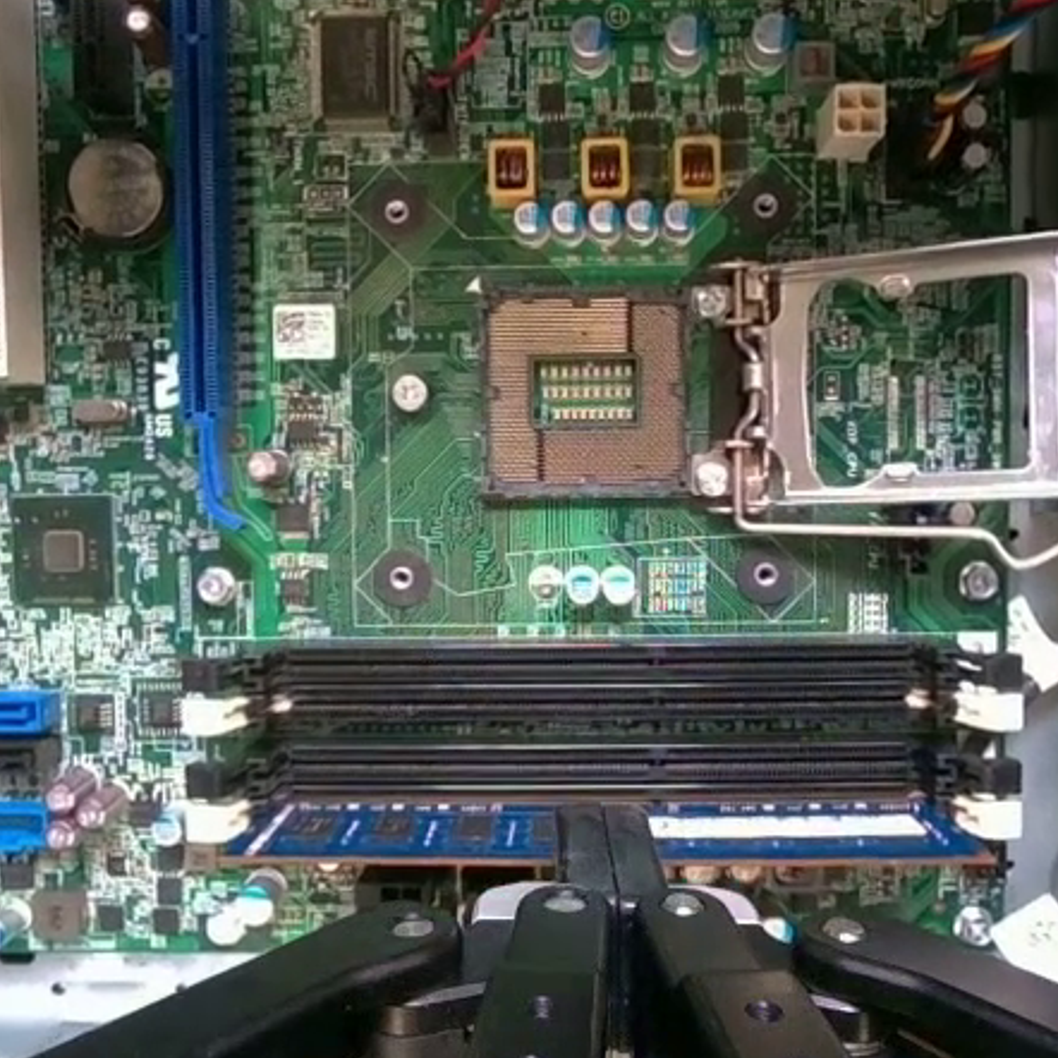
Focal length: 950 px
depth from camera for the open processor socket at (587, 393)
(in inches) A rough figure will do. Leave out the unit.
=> 8
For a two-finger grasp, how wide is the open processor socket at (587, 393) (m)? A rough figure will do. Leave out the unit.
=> 0.04
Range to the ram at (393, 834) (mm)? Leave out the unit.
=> 175
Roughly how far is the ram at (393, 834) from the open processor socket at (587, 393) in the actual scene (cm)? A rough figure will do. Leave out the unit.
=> 9
